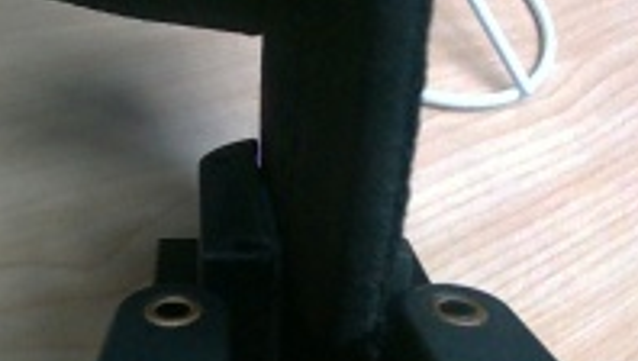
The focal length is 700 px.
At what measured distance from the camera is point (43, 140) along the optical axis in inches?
8.62

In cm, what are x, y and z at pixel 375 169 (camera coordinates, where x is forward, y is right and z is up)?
(6.4, 0.5, 0.1)

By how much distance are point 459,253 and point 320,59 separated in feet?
0.644

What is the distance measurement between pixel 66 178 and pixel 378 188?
171mm

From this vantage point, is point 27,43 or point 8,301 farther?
point 27,43

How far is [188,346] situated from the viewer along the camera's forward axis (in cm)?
6.8

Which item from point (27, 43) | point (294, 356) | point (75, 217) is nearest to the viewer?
point (294, 356)

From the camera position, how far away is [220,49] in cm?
27.0

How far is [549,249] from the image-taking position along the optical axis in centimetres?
26.4

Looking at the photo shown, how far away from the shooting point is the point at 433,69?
302 mm

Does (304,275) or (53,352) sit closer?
(304,275)

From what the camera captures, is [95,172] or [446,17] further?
[446,17]

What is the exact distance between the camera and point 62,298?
0.627 feet

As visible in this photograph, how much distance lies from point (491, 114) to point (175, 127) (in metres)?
0.132

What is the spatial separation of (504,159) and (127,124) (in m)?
0.145

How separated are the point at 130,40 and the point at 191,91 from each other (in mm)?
32

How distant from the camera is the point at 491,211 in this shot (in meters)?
0.266

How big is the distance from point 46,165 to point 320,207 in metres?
0.169

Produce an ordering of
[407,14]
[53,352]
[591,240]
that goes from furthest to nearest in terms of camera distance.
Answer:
[591,240] → [53,352] → [407,14]

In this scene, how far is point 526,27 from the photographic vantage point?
343mm

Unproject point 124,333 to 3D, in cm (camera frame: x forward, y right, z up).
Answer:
(6.9, -2.0, -1.5)

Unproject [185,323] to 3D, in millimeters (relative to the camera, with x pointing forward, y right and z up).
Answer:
(71, -14, -15)

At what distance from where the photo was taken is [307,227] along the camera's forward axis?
0.072m
